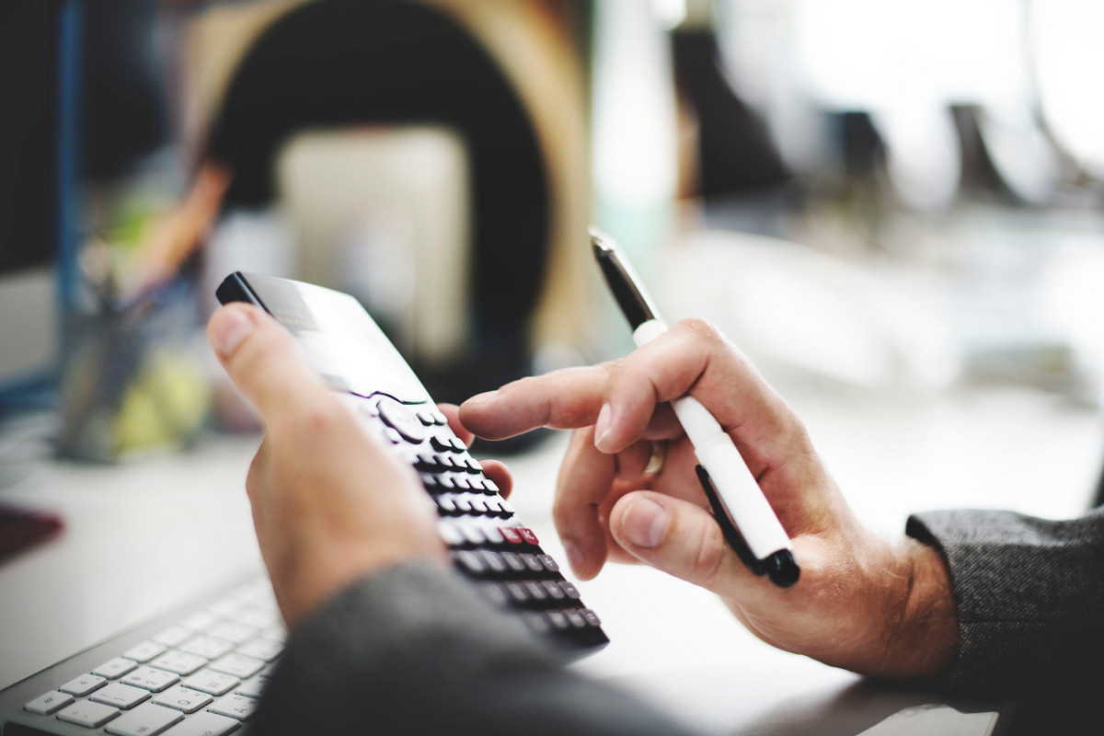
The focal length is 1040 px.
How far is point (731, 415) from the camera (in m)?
0.348
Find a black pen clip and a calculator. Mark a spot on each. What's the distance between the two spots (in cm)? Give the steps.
Black pen clip: pixel (728, 524), depth ~ 31.7 cm
Calculator: pixel (429, 450), depth ~ 33.5 cm
Difference in the image plane ~ 9.6 cm
Depth difference = 33.5 - 31.7 = 1.8 cm
Straight-line distance = sqrt(difference in the image plane**2 + depth difference**2) = sqrt(9.6**2 + 1.8**2) = 9.8 cm
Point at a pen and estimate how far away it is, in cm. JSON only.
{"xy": [708, 442], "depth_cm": 33.3}
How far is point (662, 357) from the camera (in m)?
0.340
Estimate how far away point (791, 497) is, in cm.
34.5
